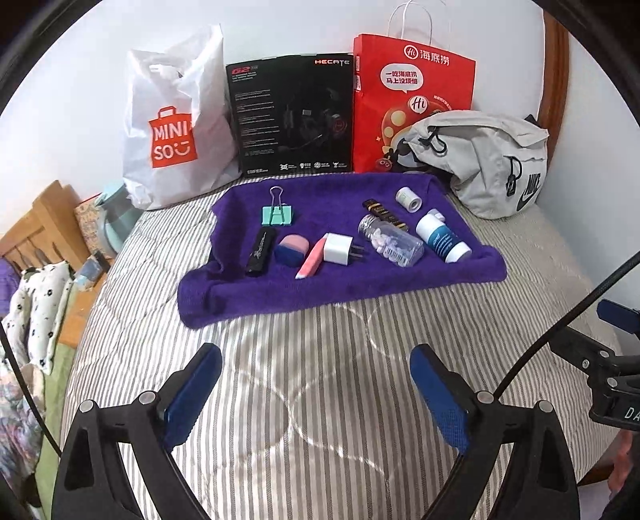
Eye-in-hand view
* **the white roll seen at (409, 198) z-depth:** 0.333 meters
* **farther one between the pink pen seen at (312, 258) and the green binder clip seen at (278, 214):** The green binder clip
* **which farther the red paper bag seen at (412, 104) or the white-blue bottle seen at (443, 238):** The red paper bag
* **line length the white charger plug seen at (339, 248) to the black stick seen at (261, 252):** 0.093 meters
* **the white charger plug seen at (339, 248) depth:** 0.271 meters
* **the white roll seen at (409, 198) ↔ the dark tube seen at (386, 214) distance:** 0.048 meters
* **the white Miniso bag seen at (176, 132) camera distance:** 0.289 meters
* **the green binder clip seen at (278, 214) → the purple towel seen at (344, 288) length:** 0.157 meters
